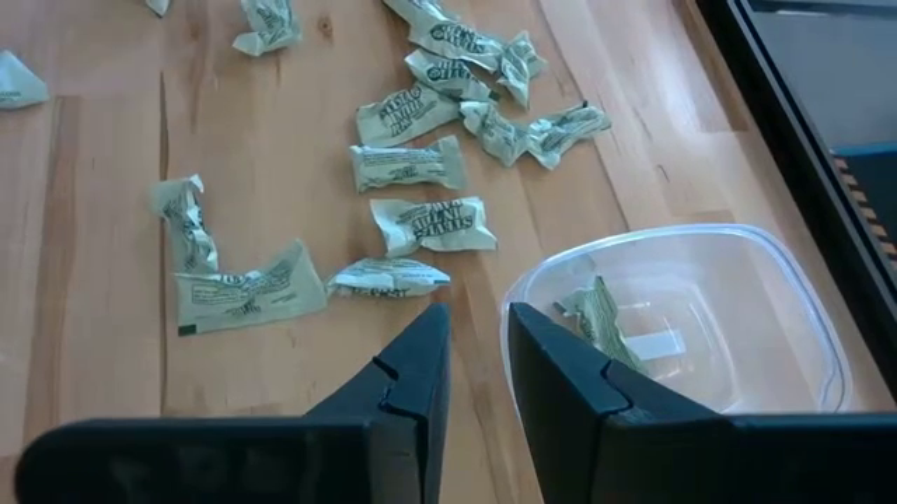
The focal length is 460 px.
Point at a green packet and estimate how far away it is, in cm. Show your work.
Location: (226, 301)
Opposite edges: (178, 312), (315, 273)
Size in the image = √((315 - 178)² + (312 - 273)²) = 142 px
Real size ≈ 5.7 cm
Distance from the camera = focal length × real size / size in the image = 460 × 5.7 / 142 = 18.5 cm
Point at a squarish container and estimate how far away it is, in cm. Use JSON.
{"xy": [723, 319], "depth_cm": 24.2}
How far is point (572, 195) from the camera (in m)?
0.251
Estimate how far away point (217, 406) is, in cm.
17.7
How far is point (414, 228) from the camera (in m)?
0.215
